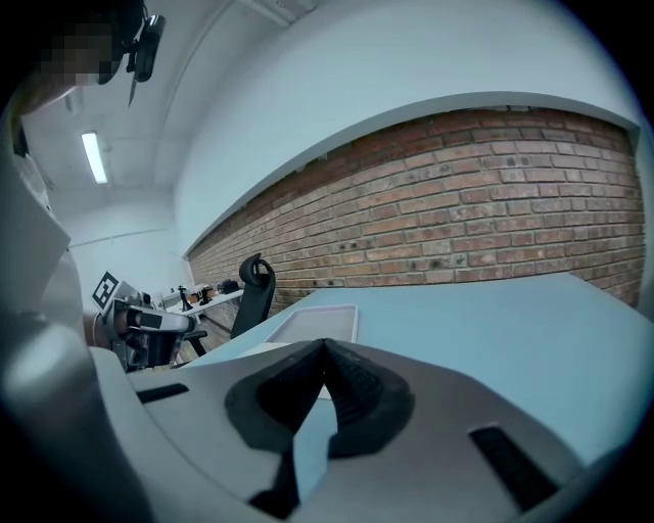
Camera-to-tray located at (319, 321) range? Use centimeters. Round it.
Answer:
46
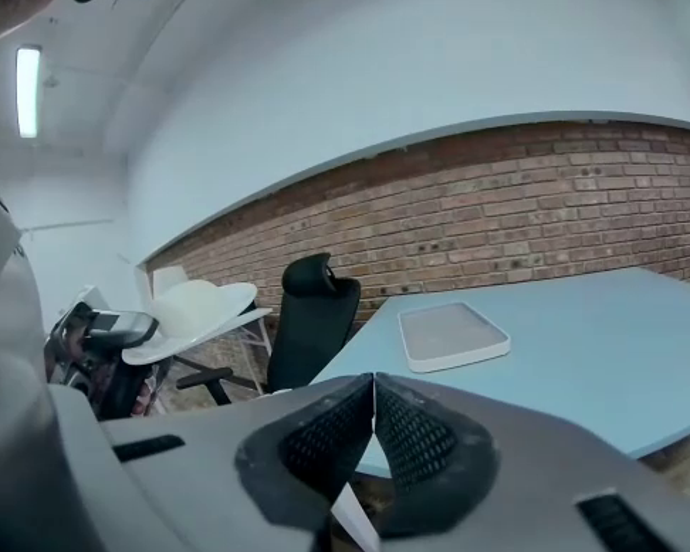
Camera-to-pixel (403, 453) range? Use centimeters. Round it.
Answer:
8
